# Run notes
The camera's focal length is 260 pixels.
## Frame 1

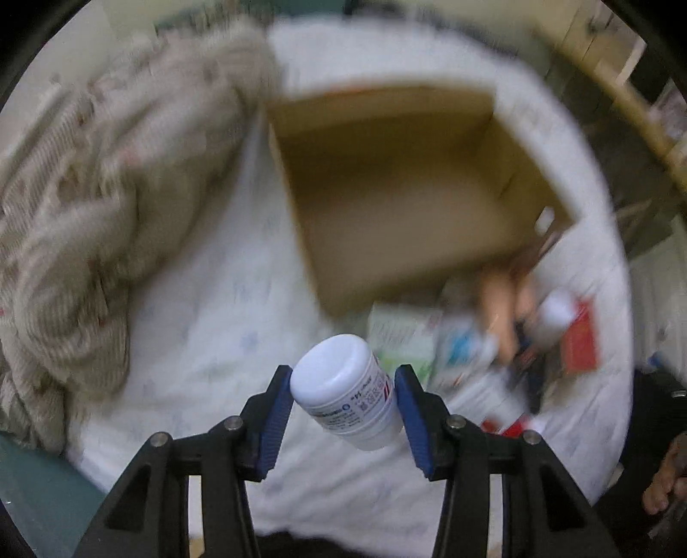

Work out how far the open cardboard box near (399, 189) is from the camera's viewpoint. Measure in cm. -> 32.0
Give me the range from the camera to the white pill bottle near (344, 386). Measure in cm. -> 9.8
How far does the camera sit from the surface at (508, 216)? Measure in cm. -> 29.5
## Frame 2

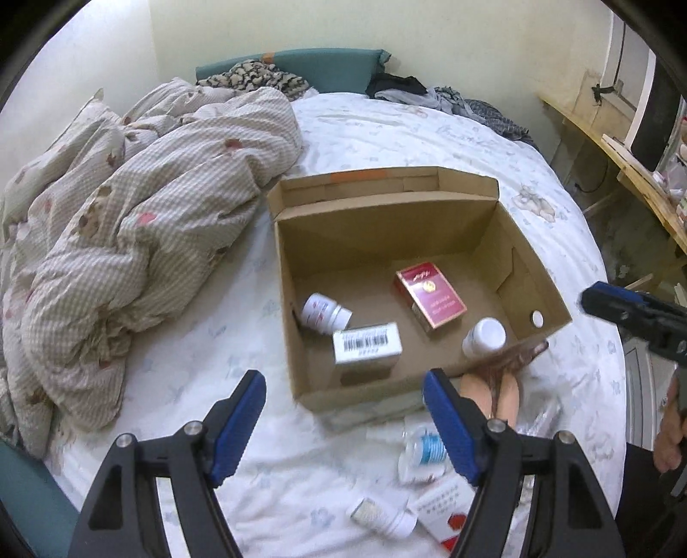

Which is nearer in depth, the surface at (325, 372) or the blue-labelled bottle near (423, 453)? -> blue-labelled bottle near (423, 453)
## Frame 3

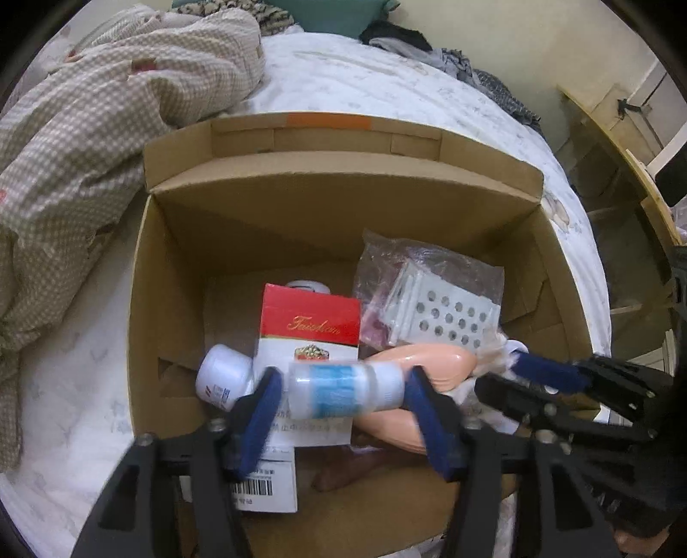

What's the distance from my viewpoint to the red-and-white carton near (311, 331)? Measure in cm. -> 14.1
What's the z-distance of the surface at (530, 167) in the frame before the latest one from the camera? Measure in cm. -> 53.2
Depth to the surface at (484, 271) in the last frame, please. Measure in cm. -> 19.0
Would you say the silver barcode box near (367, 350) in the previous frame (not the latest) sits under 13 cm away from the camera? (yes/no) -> no
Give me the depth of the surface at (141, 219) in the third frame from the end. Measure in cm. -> 25.2
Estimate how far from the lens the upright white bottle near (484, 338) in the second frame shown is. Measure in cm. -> 24.7
